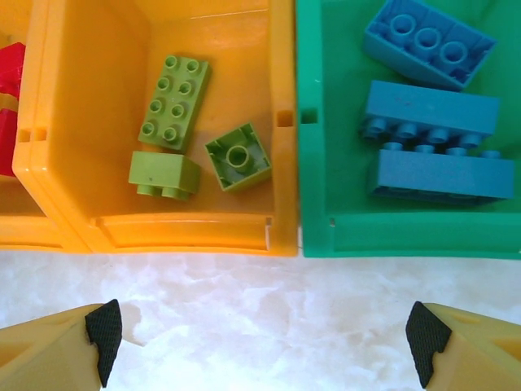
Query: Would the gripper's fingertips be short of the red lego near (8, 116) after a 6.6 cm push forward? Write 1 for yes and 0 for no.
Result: 1
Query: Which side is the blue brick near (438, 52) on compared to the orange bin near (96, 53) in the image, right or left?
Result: right
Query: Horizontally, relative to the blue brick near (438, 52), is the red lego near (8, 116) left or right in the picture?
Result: left
